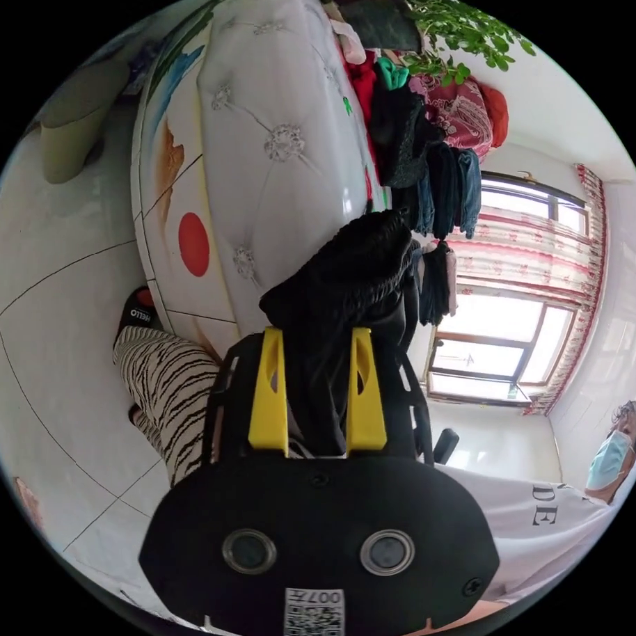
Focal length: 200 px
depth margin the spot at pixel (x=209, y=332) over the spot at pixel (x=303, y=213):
0.159 metres.
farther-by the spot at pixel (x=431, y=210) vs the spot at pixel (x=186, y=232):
0.452 metres.
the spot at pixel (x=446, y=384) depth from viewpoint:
2.600 metres.
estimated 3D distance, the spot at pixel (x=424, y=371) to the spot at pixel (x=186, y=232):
3.158 metres.
